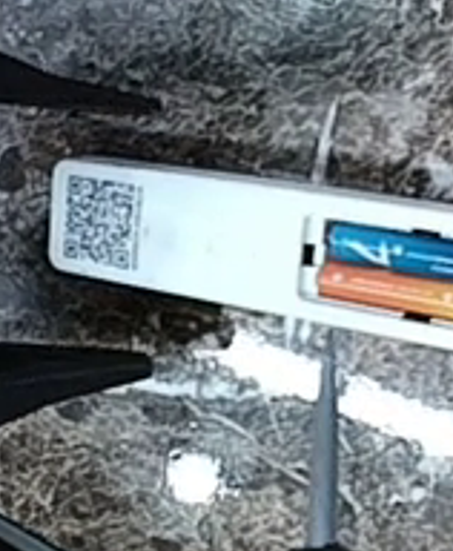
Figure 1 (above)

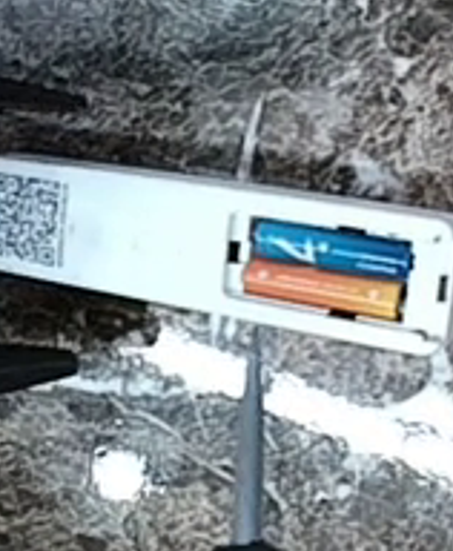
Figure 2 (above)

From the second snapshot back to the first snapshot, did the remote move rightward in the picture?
yes

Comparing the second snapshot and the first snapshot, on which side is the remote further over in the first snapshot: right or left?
right

